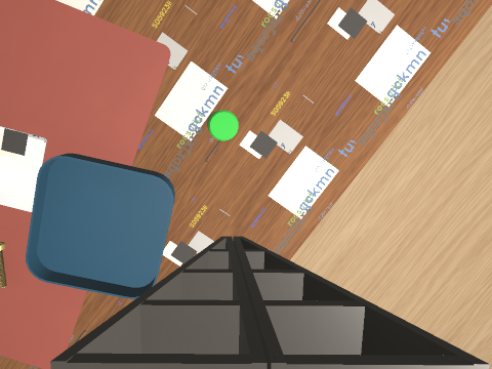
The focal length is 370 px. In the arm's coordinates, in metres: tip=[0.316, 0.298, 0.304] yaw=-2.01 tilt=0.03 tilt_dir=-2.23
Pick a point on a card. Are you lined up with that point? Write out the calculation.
Card: at (14, 168)
Going straight down, the gripper lands at: (211, 163)
Error right in the image ≈ -0.216 m
Error up in the image ≈ -0.005 m
Image right, in the arm's axes = (cos(yaw), sin(yaw)) = (cos(-2.01), sin(-2.01)) = (-0.425, -0.905)
Image up, in the arm's axes = (-sin(yaw), cos(yaw)) = (0.905, -0.425)
Move = error right × image right + error up × image up = -0.216 × (-0.425, -0.905) + (-0.005) × (0.905, -0.425) = (0.087, 0.198) m
Goal = tip + move = (0.316, 0.298) + (0.087, 0.198) = (0.403, 0.496) m
Distance to move = √(0.087² + 0.198²) = 0.216 m
Lined up (within 0.02 m)? 0.216 ≥ 0.02, so no
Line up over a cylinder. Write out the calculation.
Cylinder: at (222, 125)
Going straight down, the gripper lands at: (211, 163)
Error right in the image ≈ 0.008 m
Error up in the image ≈ 0.044 m
Image right, in the arm's axes = (cos(yaw), sin(yaw)) = (cos(-2.01), sin(-2.01)) = (-0.425, -0.905)
Image up, in the arm's axes = (-sin(yaw), cos(yaw)) = (0.905, -0.425)
Move = error right × image right + error up × image up = 0.008 × (-0.425, -0.905) + 0.044 × (0.905, -0.425) = (0.036, -0.026) m
Goal = tip + move = (0.316, 0.298) + (0.036, -0.026) = (0.352, 0.272) m
Distance to move = √(0.036² + (-0.026)²) = 0.044 m
Lined up before moving (within 0.02 m)? 0.044 ≥ 0.02, so no
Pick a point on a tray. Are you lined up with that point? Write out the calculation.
Tray: at (98, 225)
Going straight down, the gripper lands at: (211, 163)
Error right in the image ≈ -0.127 m
Error up in the image ≈ -0.071 m
Image right, in the arm's axes = (cos(yaw), sin(yaw)) = (cos(-2.01), sin(-2.01)) = (-0.425, -0.905)
Image up, in the arm's axes = (-sin(yaw), cos(yaw)) = (0.905, -0.425)
Move = error right × image right + error up × image up = -0.127 × (-0.425, -0.905) + (-0.071) × (0.905, -0.425) = (-0.010, 0.145) m
Goal = tip + move = (0.316, 0.298) + (-0.010, 0.145) = (0.306, 0.443) m
Distance to move = √((-0.010)² + 0.145²) = 0.145 m
Lined up (within 0.02 m)? 0.145 ≥ 0.02, so no
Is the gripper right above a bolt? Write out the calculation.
Bolt: at (0, 261)
Going straight down, the gripper lands at: (211, 163)
Error right in the image ≈ -0.238 m
Error up in the image ≈ -0.110 m
Image right, in the arm's axes = (cos(yaw), sin(yaw)) = (cos(-2.01), sin(-2.01)) = (-0.425, -0.905)
Image up, in the arm's axes = (-sin(yaw), cos(yaw)) = (0.905, -0.425)
Move = error right × image right + error up × image up = -0.238 × (-0.425, -0.905) + (-0.110) × (0.905, -0.425) = (0.002, 0.262) m
Goal = tip + move = (0.316, 0.298) + (0.002, 0.262) = (0.318, 0.560) m
Distance to move = √(0.002² + 0.262²) = 0.262 m
Lined up (within 0.02 m)? 0.262 ≥ 0.02, so no
